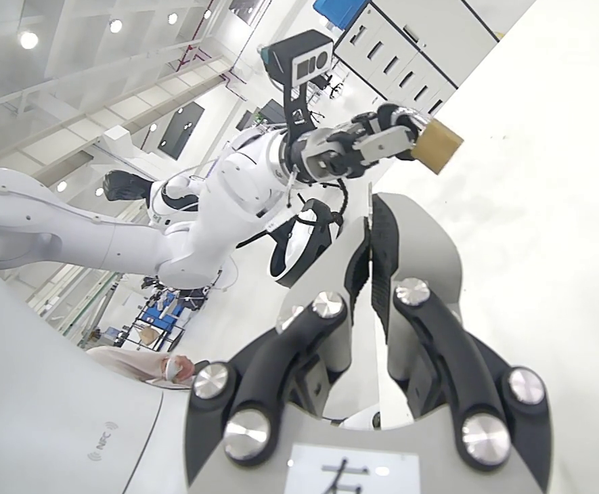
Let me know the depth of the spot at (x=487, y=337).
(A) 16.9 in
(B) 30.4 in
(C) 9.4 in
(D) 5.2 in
C

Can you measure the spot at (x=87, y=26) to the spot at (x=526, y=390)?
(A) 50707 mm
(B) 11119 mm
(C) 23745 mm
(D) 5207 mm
D

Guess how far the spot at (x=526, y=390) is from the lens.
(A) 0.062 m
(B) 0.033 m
A

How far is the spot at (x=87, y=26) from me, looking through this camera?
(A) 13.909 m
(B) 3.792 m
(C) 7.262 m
B

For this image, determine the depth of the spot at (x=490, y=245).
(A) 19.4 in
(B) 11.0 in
B

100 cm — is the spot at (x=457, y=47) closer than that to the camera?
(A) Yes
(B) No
B

